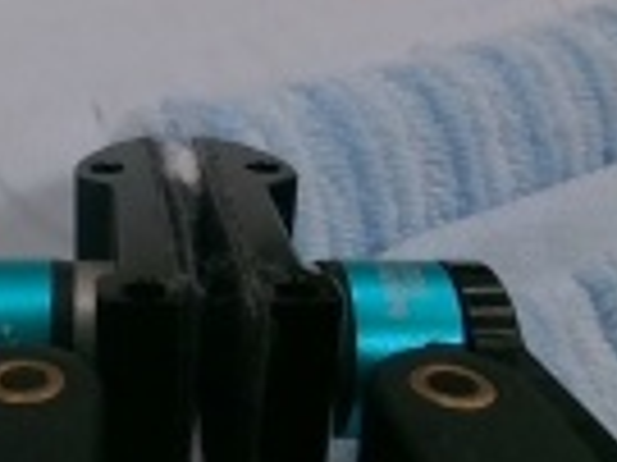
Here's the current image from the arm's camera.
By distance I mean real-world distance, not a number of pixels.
* **d(point (107, 368), point (294, 34)):** 11.5 centimetres
* **depth reading for point (491, 198):** 18.4 centimetres
* **measured depth of point (253, 70):** 17.3 centimetres
* **point (294, 34) depth from viewpoint:** 18.4 centimetres
